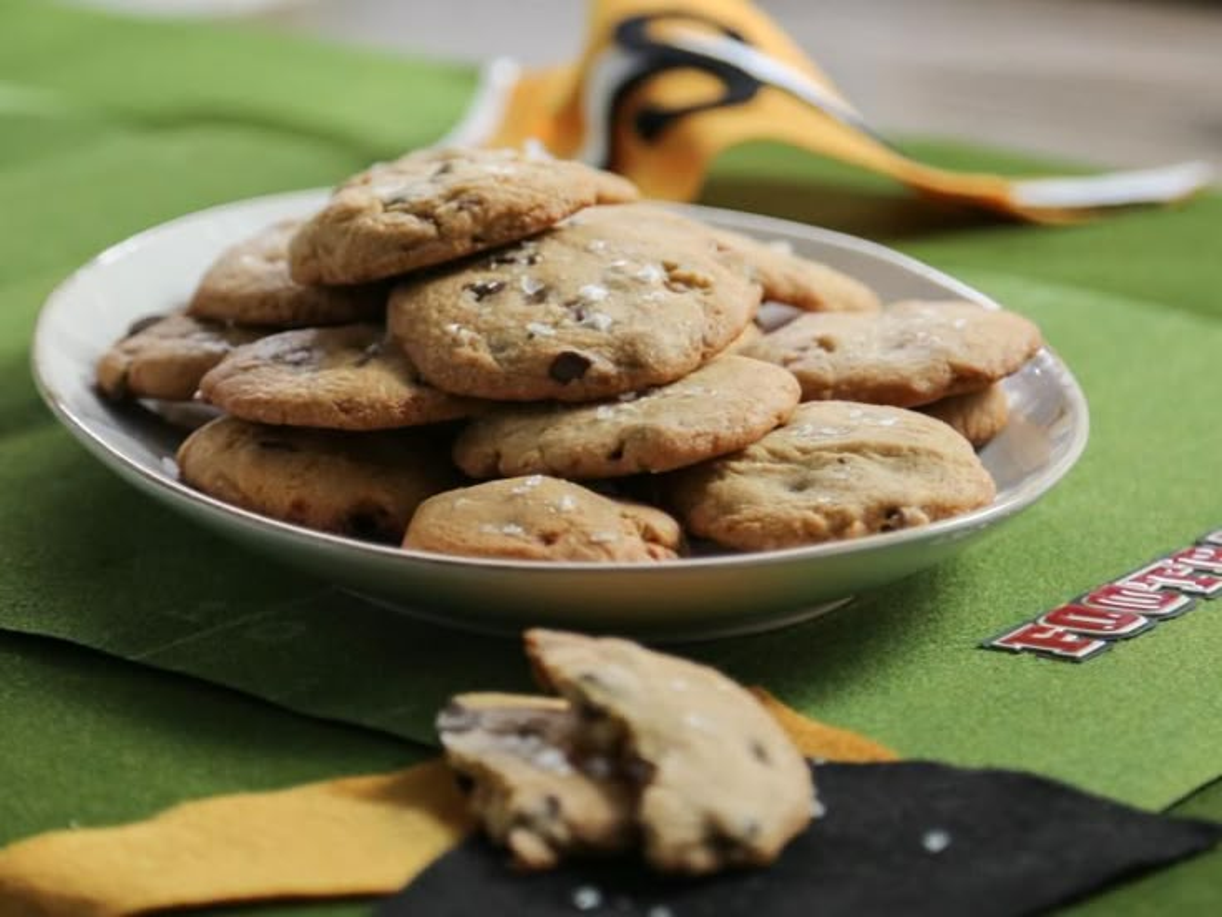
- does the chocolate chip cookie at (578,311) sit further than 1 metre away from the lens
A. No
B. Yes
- A
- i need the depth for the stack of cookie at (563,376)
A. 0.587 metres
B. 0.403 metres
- A
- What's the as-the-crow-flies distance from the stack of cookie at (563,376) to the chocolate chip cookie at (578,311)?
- 0.019 metres
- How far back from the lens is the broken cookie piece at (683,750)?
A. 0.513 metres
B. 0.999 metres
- A
